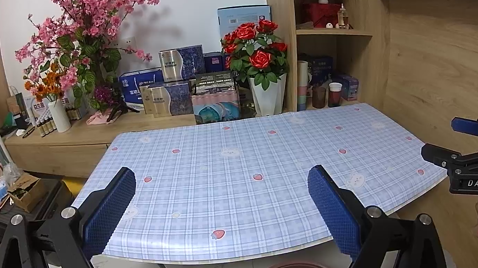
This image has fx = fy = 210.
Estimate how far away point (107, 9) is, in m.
0.84
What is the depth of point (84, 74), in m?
1.02
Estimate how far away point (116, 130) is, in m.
1.00
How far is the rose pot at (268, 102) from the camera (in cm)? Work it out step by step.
Actual size ≈ 13.8 cm
Edge pixels: (253, 97), (284, 94)
Apparent size = √((284 − 253)² + (97 − 94)²) = 31 px
Distance from the camera = focal length × actual size ÷ apparent size = 210 × 13.8 ÷ 31 = 93.5 cm
